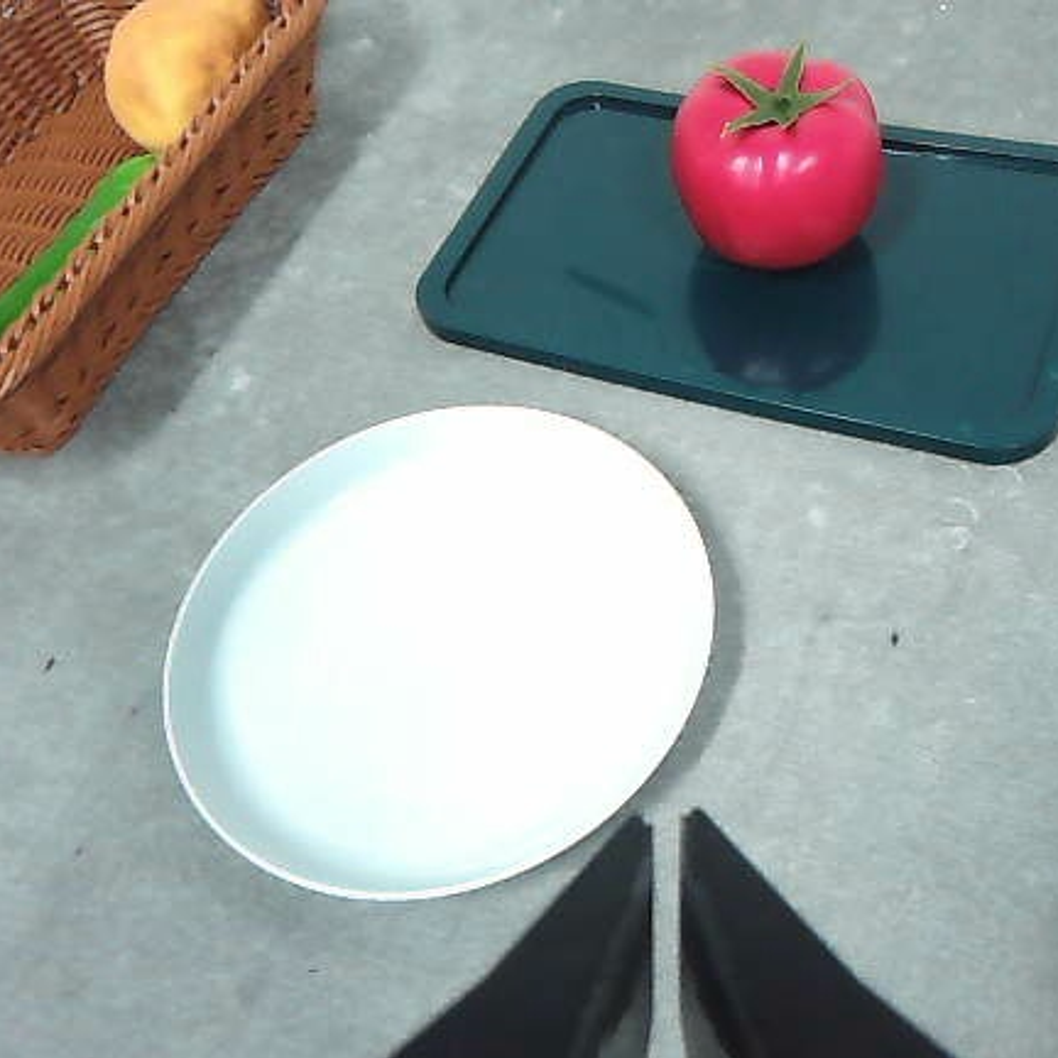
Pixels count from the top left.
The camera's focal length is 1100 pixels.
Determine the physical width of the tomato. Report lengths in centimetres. 7.8
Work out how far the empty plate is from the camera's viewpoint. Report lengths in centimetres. 38.1
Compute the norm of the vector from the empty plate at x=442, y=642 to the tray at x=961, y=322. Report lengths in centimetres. 22.9
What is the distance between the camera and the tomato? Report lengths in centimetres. 39.8
